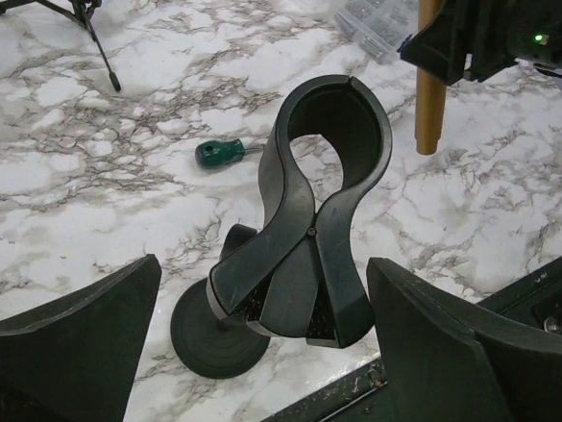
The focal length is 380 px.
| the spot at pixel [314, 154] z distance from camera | 52.8 centimetres |
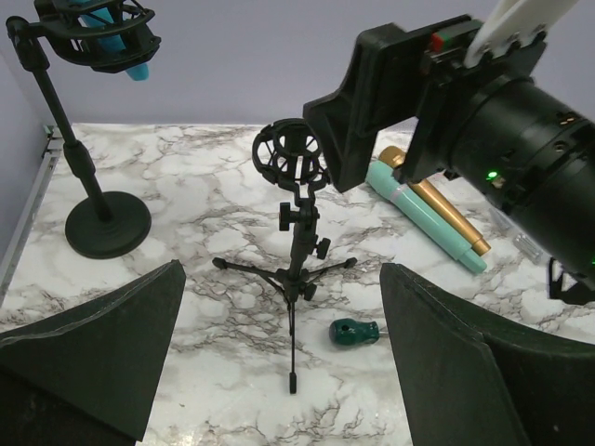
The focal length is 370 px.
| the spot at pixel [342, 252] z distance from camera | 53.7 centimetres |
